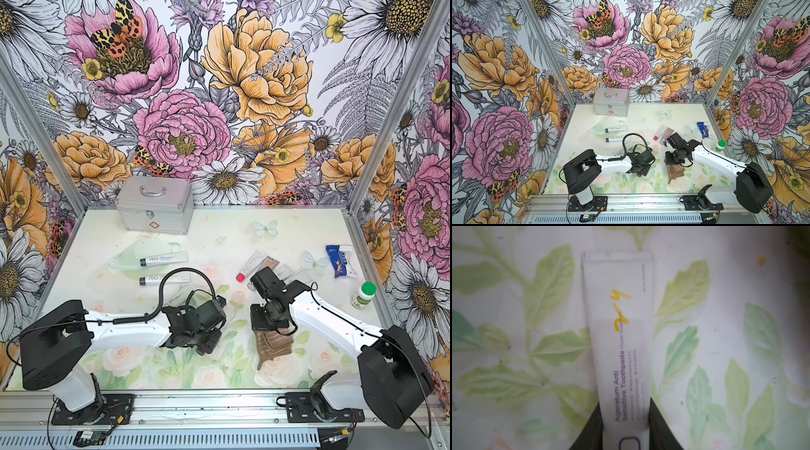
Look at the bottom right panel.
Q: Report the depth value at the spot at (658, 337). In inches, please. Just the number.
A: 3.7
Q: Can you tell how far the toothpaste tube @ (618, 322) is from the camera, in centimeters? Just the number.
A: 8.5
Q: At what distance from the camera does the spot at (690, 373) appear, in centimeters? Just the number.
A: 9.8
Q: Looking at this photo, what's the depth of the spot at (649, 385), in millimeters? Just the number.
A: 90
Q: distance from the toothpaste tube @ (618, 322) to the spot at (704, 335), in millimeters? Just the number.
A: 65
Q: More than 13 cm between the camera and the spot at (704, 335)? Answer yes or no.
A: No.
